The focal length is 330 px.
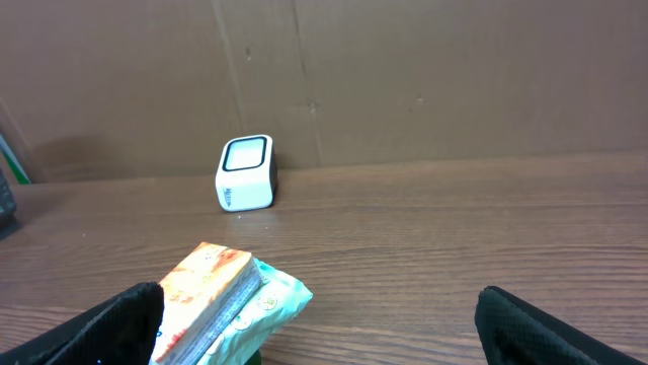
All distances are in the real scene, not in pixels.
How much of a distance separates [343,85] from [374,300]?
1.240 feet

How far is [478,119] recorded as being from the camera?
1.802 feet

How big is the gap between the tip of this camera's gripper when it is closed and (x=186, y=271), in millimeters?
140

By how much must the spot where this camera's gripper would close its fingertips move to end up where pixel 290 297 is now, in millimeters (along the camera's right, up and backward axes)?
(-20, -39, -114)

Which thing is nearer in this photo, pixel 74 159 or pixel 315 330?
pixel 315 330

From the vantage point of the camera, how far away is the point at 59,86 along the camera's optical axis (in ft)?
2.347

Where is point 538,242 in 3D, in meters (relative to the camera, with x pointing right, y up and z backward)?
(0.242, -0.069, -0.364)

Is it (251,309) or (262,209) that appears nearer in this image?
(251,309)

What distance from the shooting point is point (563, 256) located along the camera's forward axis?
0.339 metres

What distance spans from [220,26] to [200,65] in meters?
0.083

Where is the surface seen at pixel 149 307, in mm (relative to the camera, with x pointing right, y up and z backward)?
(-47, -35, -89)

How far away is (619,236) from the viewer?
0.352 m

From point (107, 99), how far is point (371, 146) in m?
0.571

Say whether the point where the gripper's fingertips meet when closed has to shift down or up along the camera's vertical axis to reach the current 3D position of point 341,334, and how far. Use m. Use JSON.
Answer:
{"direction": "down", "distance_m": 0.104}

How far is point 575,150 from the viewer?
0.537m

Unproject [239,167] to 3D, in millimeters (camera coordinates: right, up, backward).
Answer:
(-133, 22, -536)

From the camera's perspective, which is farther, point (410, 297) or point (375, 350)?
point (410, 297)

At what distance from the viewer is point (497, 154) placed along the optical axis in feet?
1.864

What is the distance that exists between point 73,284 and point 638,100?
842 millimetres

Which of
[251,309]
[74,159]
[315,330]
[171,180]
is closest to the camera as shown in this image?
[251,309]

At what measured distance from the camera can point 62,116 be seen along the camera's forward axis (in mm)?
751

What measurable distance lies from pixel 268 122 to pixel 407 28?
0.296 m

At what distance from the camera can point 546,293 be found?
0.988 ft

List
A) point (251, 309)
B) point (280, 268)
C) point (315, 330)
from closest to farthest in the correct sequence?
point (251, 309) → point (315, 330) → point (280, 268)

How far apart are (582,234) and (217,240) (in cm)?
45.6

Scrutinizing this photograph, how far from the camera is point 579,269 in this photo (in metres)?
0.320

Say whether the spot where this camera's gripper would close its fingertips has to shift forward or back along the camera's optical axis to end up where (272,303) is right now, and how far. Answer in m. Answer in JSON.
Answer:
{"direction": "forward", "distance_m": 0.107}
